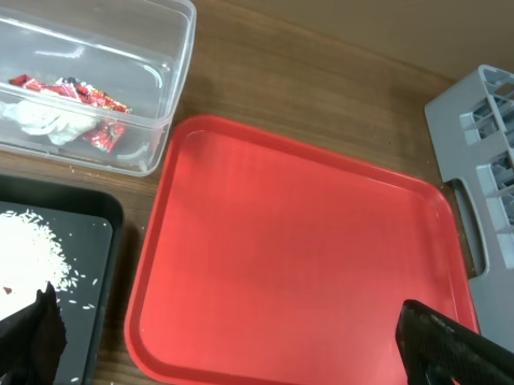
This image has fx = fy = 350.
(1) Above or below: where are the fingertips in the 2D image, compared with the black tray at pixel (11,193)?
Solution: Below.
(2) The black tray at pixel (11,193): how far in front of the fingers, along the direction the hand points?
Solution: 222 mm.
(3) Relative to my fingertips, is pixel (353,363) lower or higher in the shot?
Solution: Lower.
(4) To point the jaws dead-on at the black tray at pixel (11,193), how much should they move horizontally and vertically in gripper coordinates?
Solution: 206 mm left, 69 mm down.
